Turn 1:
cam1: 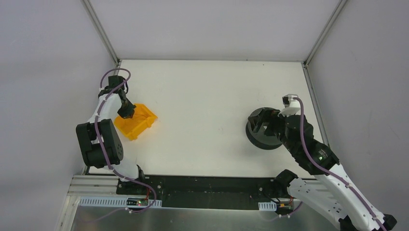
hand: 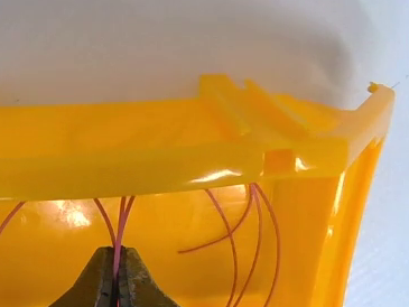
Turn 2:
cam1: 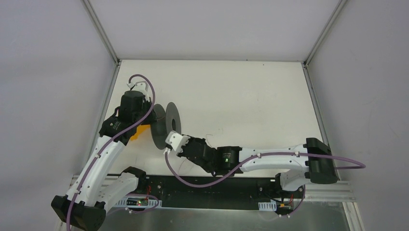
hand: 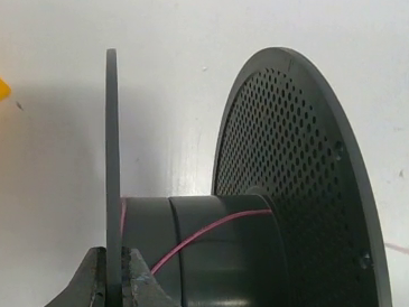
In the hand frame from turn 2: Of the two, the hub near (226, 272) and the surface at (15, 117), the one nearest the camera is the hub near (226, 272).
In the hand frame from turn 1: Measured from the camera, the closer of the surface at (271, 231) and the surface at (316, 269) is the surface at (316, 269).
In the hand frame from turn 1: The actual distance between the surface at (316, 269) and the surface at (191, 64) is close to 0.09 m.
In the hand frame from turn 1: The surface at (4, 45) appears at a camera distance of 0.17 m.
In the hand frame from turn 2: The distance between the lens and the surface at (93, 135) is 0.33 m.
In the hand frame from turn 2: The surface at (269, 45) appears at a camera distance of 0.38 m.
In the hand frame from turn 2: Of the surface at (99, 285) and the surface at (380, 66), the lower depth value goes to the surface at (99, 285).
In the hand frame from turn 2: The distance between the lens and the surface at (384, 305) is 0.12 m.
